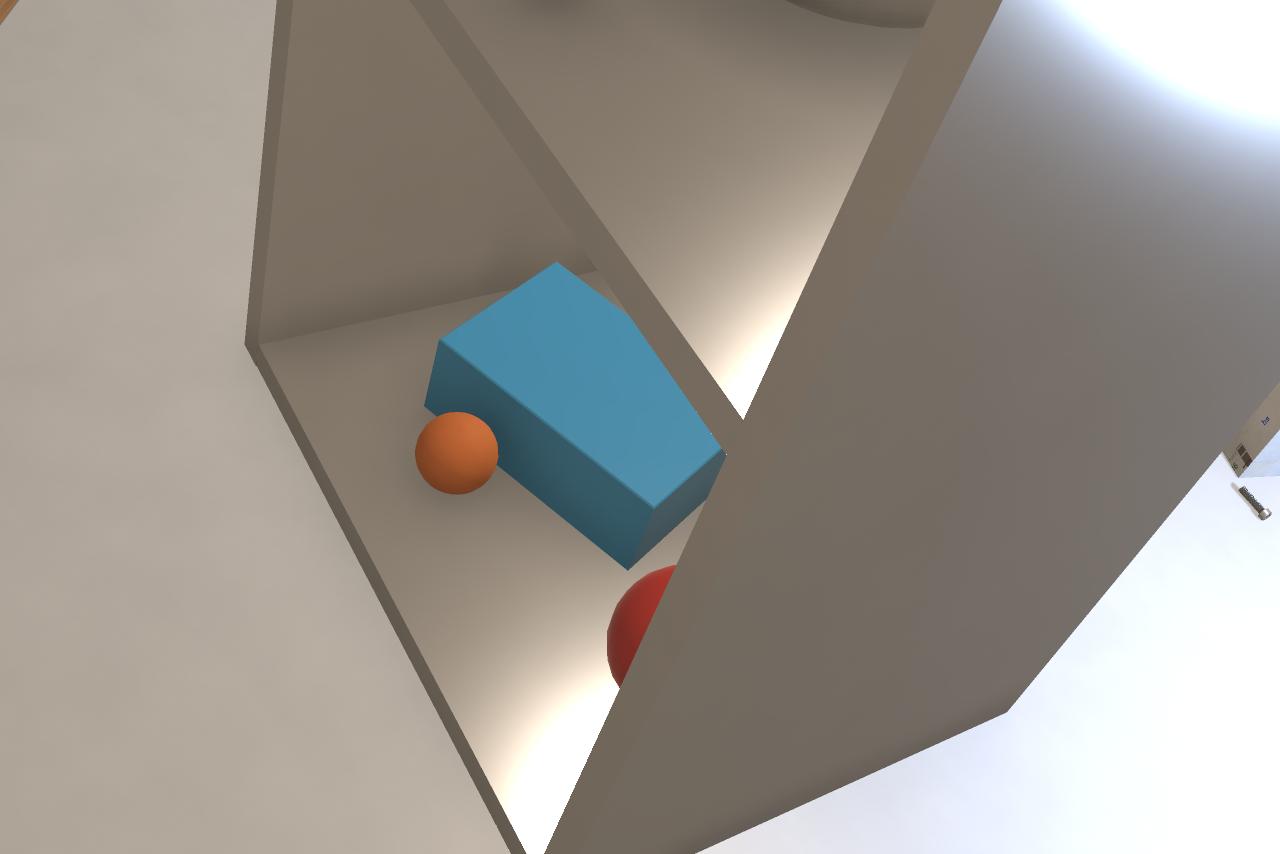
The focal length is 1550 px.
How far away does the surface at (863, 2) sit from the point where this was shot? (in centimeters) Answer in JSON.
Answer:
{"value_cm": 57.0}
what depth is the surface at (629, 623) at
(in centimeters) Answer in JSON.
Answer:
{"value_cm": 72.1}
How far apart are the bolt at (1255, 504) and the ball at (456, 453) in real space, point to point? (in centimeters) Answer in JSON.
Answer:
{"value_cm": 52.5}
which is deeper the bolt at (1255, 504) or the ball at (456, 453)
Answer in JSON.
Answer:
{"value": "bolt"}
